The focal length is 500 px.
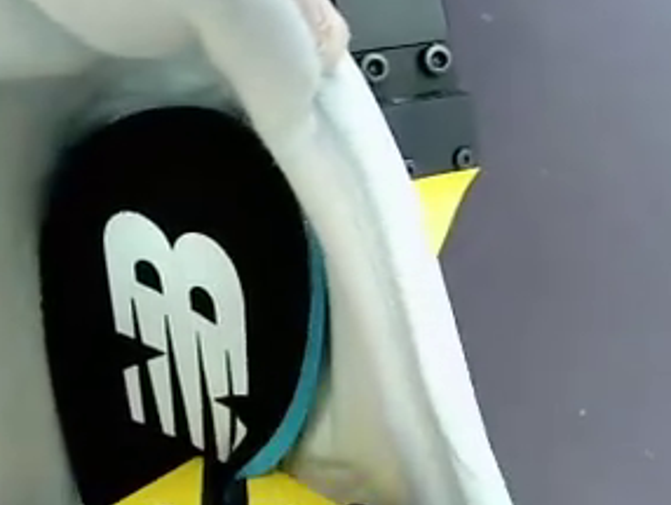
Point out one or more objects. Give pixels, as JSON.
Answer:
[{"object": "black insole", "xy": [174, 285]}]

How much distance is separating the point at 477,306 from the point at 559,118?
73mm

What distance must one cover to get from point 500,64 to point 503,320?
85mm

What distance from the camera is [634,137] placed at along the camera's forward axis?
16.4 cm

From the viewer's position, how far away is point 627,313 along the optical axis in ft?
0.508

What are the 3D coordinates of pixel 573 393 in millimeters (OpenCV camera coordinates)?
(82, 45, 148)

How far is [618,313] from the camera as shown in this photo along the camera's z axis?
0.154m

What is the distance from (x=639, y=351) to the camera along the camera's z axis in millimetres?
154

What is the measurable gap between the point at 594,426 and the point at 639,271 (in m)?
0.056

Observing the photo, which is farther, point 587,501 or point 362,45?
point 587,501

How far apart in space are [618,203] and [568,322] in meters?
0.048

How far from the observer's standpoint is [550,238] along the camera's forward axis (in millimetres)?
152

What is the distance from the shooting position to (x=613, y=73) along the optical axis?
0.544 ft

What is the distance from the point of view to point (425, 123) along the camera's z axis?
0.080 metres

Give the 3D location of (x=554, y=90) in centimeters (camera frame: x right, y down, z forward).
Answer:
(8.1, -5.7, 15.9)

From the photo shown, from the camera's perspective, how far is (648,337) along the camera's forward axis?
0.156 m

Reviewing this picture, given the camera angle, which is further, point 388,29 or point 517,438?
point 517,438

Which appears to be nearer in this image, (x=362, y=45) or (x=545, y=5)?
(x=362, y=45)
